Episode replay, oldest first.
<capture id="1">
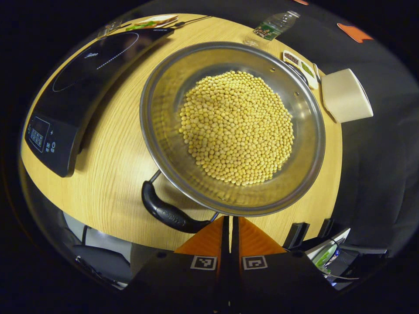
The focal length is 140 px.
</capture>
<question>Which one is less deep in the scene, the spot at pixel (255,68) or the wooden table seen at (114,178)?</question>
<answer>The wooden table seen at (114,178) sits closer.</answer>
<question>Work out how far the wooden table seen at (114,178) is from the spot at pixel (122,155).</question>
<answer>3.4 centimeters or so.</answer>
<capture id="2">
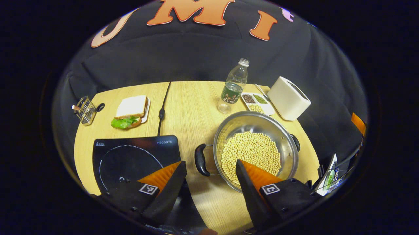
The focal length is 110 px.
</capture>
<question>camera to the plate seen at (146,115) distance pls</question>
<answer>30.2 centimeters from the camera.</answer>
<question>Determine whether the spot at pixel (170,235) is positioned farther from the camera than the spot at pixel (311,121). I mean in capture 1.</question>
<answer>no</answer>
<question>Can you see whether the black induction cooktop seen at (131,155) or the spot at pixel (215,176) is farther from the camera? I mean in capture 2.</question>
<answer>The spot at pixel (215,176) is further away.</answer>
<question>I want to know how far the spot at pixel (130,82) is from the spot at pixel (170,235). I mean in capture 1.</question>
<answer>Roughly 24.4 centimeters in a straight line.</answer>
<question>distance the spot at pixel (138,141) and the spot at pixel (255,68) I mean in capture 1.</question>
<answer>They're about 22.0 centimeters apart.</answer>
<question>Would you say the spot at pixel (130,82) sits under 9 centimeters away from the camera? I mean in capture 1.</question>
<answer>no</answer>
